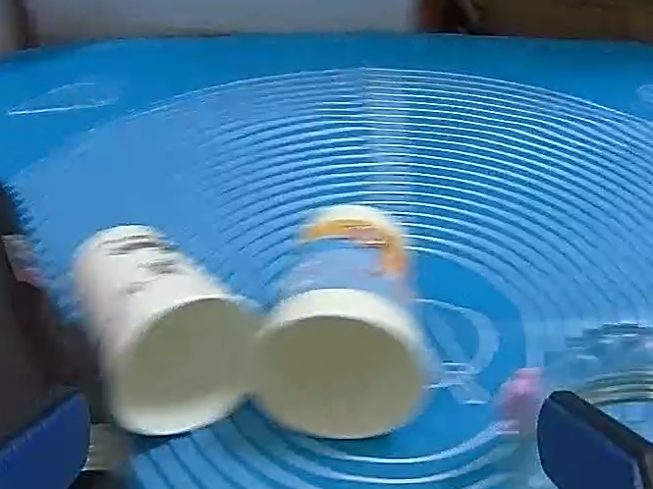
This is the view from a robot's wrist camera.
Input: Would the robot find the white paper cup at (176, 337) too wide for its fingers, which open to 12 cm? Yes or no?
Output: no
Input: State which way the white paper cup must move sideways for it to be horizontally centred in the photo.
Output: right
